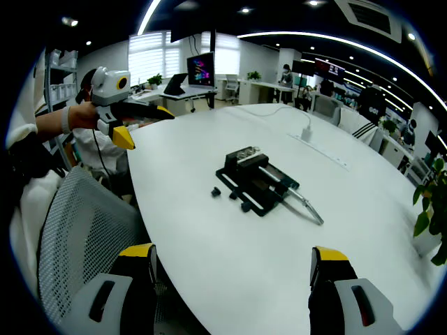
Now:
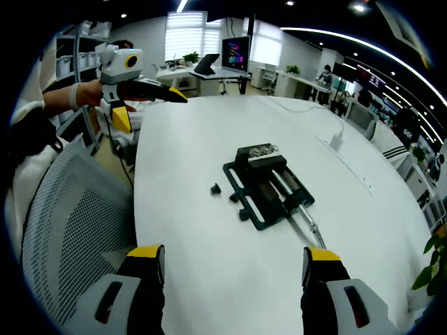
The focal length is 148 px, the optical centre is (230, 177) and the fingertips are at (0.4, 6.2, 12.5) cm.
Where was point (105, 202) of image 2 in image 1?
[115, 224]
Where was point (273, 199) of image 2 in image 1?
[266, 189]
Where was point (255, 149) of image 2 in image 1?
[241, 152]
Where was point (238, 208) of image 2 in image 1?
[239, 202]
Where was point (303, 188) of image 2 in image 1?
[287, 176]
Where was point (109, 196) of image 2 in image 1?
[118, 217]
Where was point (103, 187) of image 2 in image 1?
[112, 210]
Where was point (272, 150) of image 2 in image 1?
[255, 151]
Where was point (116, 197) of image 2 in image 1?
[124, 217]
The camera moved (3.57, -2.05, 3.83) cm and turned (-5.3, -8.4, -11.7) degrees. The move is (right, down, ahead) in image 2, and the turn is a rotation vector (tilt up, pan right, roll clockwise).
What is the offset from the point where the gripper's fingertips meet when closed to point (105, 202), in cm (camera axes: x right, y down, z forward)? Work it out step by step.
Same point in image 1: (115, 224)
Lens distortion: too large to triangulate
Estimated depth: about 17.9 cm
Right of the camera: about -21.0 cm
Down from the camera: about 4.3 cm
From the fingertips = (right, down, depth) - fingertips = (-21.0, 4.3, 17.9) - (0.4, 6.2, 12.5) = (-21.4, -1.9, 5.4) cm
Between the fingers? no
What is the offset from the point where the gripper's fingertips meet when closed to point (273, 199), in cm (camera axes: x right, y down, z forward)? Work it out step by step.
Same point in image 1: (266, 189)
Lens distortion: too large to triangulate
Estimated depth: about 23.0 cm
Right of the camera: about 6.9 cm
Down from the camera: about 3.7 cm
From the fingertips = (right, down, depth) - fingertips = (6.9, 3.7, 23.0) - (0.4, 6.2, 12.5) = (6.5, -2.5, 10.5) cm
Between the fingers? no
